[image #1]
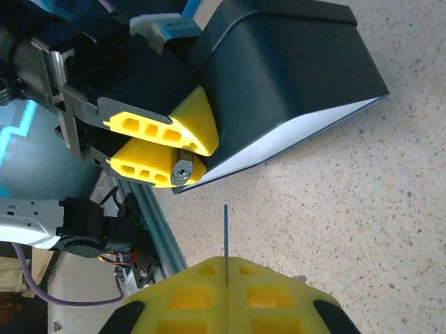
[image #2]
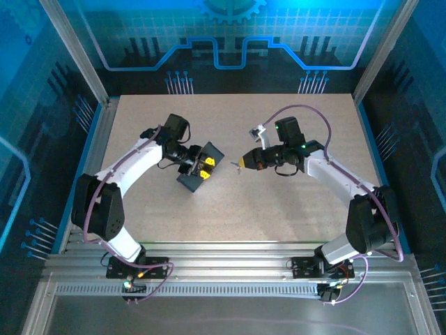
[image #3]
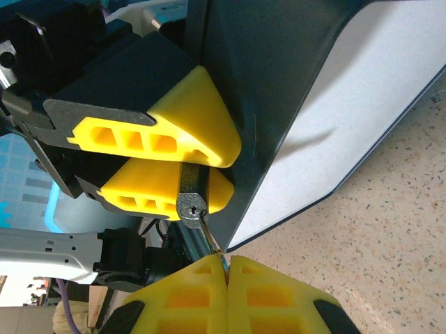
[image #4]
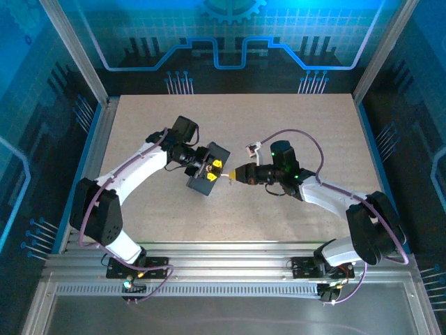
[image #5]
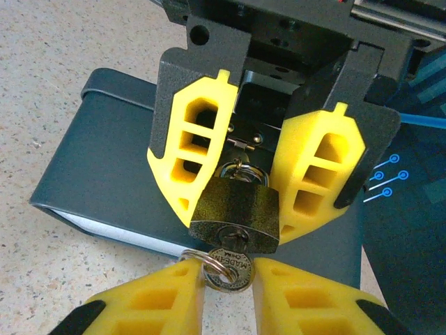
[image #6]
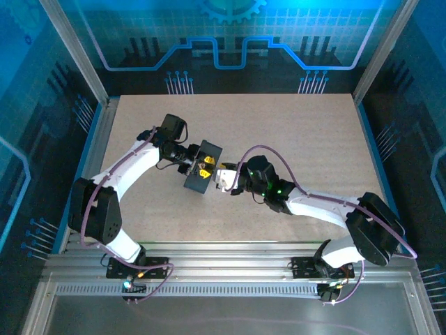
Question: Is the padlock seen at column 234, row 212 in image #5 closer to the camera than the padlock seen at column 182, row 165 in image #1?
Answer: Yep.

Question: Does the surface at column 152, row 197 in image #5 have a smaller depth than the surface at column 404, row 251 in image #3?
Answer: Yep.

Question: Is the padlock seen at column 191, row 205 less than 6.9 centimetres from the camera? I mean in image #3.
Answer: Nope.

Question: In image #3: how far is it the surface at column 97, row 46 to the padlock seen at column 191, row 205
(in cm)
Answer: Approximately 8.4 centimetres.

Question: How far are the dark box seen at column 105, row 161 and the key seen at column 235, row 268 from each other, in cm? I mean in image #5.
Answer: Approximately 7.8 centimetres.

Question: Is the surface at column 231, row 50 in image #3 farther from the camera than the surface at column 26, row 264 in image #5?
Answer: Nope.

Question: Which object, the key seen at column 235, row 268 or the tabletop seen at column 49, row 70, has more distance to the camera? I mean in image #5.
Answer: The tabletop.

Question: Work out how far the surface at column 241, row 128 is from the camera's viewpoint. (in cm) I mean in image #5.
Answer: Approximately 12.9 centimetres.

